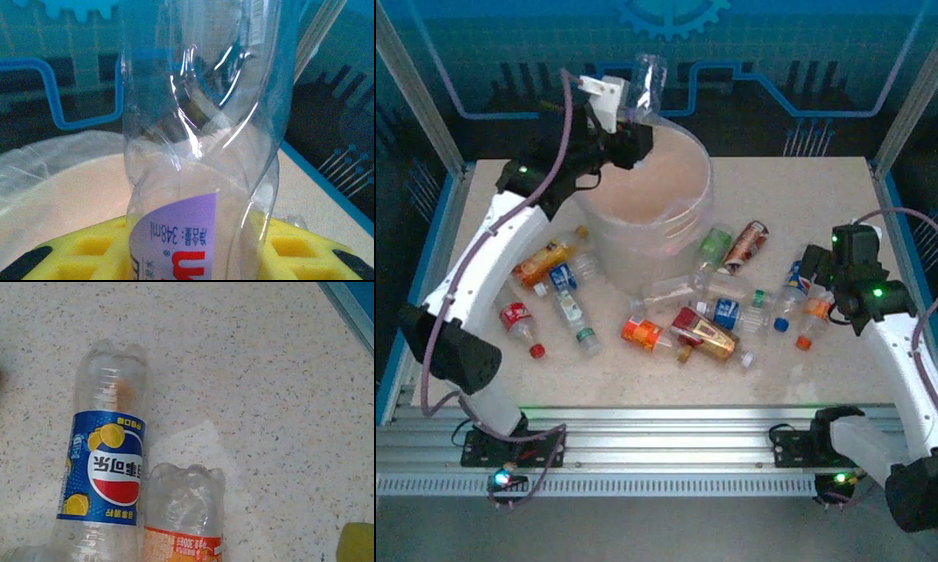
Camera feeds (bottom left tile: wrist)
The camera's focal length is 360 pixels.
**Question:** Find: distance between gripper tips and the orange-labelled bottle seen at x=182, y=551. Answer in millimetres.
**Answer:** about 143 mm

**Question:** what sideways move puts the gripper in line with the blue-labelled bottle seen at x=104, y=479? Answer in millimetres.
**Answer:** left 36 mm

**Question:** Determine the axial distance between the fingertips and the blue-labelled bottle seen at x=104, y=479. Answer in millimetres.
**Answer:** about 126 mm

